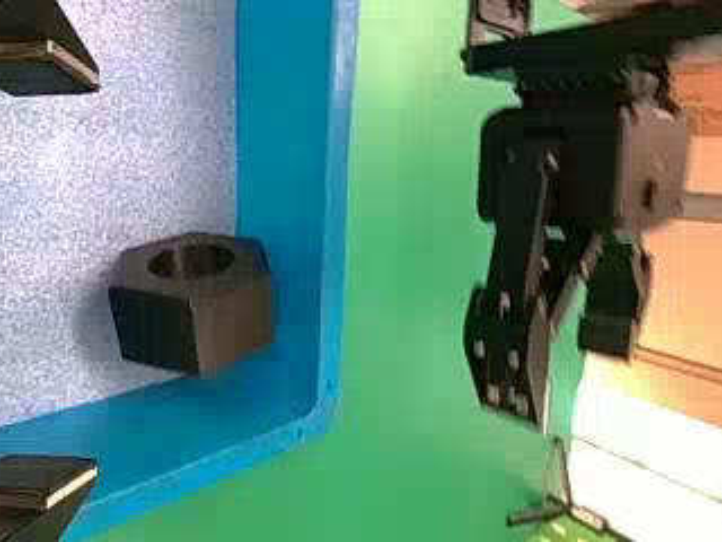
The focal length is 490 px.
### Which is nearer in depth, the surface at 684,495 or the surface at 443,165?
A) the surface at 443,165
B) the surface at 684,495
A) the surface at 443,165

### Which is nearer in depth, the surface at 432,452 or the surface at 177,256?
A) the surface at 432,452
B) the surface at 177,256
B) the surface at 177,256

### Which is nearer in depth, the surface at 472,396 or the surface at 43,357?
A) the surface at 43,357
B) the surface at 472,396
A) the surface at 43,357

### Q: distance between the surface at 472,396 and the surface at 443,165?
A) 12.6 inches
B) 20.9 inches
A) 12.6 inches

